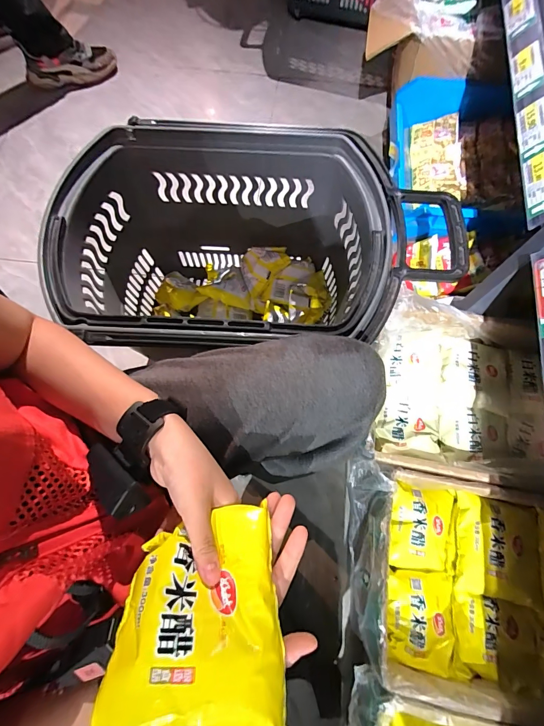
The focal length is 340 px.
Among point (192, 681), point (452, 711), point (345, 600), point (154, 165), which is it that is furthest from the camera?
point (345, 600)

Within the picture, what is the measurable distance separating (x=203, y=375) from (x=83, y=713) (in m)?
0.275

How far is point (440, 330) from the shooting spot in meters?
0.611

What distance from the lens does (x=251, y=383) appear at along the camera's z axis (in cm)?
33.0

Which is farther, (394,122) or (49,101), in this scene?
(49,101)

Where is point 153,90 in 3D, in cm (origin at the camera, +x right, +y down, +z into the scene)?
(-37.9, -86.8, 108.2)

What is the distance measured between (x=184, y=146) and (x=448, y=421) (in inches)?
25.36

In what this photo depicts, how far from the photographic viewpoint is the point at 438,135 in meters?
0.826

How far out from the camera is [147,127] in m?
0.536

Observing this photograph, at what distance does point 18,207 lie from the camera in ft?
3.126

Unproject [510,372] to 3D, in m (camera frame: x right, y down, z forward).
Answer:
(0.422, 0.016, 0.601)

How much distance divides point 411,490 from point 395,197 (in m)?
0.459

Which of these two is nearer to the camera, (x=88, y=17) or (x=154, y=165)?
(x=154, y=165)

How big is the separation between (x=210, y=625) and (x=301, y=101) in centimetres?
136.4

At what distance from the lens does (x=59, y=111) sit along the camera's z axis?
100.6cm

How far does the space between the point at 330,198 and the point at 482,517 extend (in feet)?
1.902

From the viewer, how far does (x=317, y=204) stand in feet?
2.089

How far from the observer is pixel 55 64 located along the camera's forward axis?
1000 millimetres

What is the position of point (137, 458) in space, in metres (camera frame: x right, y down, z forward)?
(-0.115, 0.081, 0.289)

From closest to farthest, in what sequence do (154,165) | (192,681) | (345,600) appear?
(192,681)
(154,165)
(345,600)

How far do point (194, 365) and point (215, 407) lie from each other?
0.214 ft

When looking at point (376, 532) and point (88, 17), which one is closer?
point (376, 532)

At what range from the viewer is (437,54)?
0.767m
